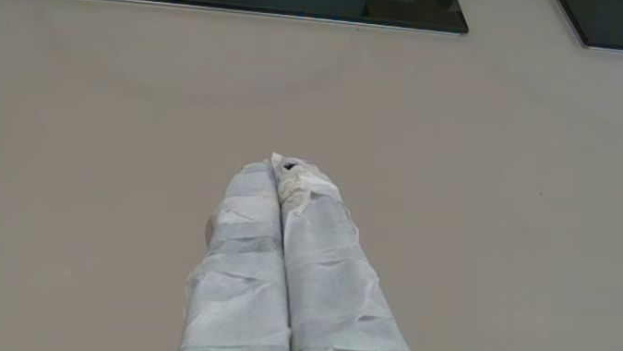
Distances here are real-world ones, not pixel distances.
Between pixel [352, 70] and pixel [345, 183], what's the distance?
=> Approx. 4.0 inches.
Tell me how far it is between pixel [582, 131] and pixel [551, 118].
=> Approx. 0.8 inches.
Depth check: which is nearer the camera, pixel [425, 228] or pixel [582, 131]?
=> Pixel [425, 228].
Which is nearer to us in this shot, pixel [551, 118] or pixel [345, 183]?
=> Pixel [345, 183].
